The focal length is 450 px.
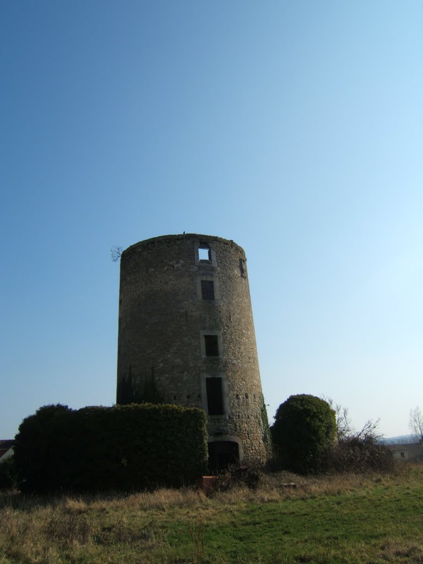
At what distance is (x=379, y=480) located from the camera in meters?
15.9

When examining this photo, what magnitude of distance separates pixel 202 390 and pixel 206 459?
3551 millimetres

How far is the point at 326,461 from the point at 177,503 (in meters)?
8.60

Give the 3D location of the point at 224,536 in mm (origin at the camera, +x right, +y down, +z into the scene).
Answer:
(255, 5026, 8961)

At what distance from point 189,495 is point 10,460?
13.8 metres

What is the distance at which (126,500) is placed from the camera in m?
12.7

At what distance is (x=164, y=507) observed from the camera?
1180 centimetres

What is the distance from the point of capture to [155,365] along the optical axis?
67.9 feet

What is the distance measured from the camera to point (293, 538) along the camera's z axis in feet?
27.7

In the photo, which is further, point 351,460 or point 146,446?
point 351,460

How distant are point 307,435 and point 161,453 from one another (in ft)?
21.3

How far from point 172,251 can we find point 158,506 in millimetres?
13119

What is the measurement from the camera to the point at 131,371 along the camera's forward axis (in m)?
21.2

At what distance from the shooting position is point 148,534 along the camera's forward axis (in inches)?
356

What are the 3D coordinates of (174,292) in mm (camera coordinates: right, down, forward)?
(-1771, 519, 21953)

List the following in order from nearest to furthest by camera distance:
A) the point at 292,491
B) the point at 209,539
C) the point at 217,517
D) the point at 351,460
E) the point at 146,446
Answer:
the point at 209,539
the point at 217,517
the point at 292,491
the point at 146,446
the point at 351,460

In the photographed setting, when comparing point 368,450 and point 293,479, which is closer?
point 293,479

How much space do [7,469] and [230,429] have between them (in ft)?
36.4

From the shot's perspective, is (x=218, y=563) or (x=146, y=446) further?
(x=146, y=446)

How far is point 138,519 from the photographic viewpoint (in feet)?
34.5

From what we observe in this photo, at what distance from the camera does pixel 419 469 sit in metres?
19.1

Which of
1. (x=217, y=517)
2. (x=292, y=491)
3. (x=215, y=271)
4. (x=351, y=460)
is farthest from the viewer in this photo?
(x=215, y=271)

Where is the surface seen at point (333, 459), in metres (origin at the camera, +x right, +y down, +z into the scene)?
(5.01, 7.27, 18.64)
